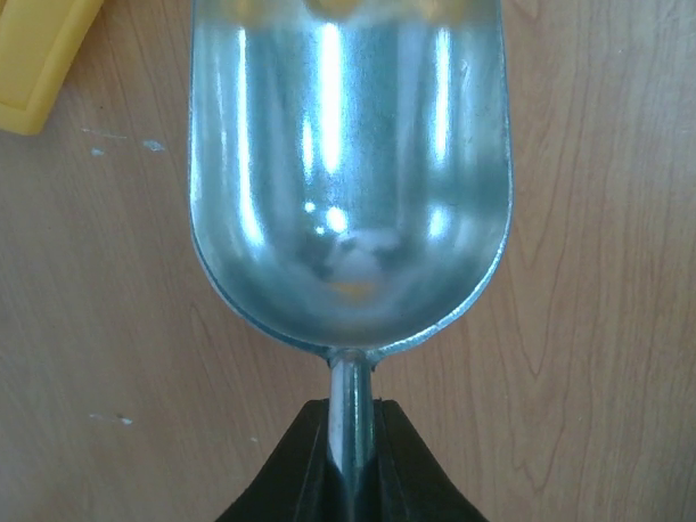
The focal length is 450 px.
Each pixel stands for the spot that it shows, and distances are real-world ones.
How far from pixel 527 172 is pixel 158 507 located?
390 millimetres

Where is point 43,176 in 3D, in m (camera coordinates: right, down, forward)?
(-0.188, -0.052, 0.274)

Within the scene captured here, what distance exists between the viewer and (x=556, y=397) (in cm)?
24.3

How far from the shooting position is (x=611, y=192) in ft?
0.651

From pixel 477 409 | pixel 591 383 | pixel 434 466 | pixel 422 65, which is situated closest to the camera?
pixel 434 466

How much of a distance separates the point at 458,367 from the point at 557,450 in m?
0.078

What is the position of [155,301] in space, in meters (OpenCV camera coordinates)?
(-0.125, 0.026, 0.289)

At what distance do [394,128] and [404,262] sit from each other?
0.031 m

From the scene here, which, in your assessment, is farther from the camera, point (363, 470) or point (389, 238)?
point (389, 238)

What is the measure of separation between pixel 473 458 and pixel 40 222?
31.5cm

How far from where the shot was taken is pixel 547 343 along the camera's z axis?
0.233 m

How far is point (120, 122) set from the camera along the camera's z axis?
0.247 metres

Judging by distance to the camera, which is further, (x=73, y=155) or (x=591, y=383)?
(x=73, y=155)

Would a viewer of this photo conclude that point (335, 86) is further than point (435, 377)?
No

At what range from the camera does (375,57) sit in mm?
104

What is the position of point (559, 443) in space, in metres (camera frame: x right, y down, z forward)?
(0.123, 0.106, 0.254)

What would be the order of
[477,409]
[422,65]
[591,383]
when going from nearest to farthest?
[422,65], [591,383], [477,409]

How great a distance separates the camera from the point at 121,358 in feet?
1.039

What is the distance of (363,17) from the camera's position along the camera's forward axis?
0.102m

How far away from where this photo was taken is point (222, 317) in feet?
0.919

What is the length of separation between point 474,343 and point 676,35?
0.162m

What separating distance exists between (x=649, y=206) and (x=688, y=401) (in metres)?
0.109

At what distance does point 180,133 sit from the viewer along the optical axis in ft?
0.788
